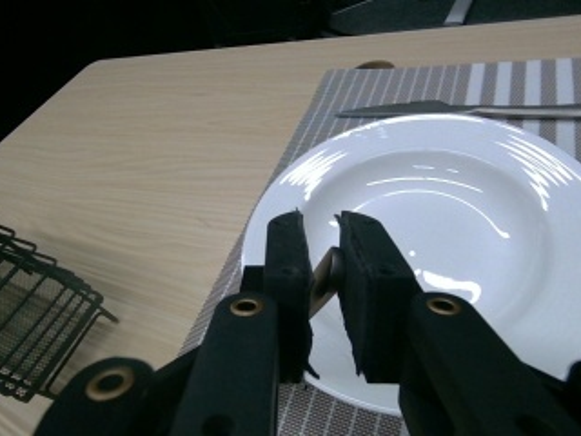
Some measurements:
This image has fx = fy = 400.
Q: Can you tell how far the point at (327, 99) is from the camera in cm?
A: It's 41.2 centimetres away.
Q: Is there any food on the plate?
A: No, it's empty.
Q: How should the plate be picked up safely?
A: Gently, by its rim, keeping it level.
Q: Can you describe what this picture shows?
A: A black gripper is held over a white plate on a striped placemat, with a knife beside the plate and a dark wire rack on the wooden table.
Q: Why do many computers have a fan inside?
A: The fan moves air to carry heat away from parts such as the processor.
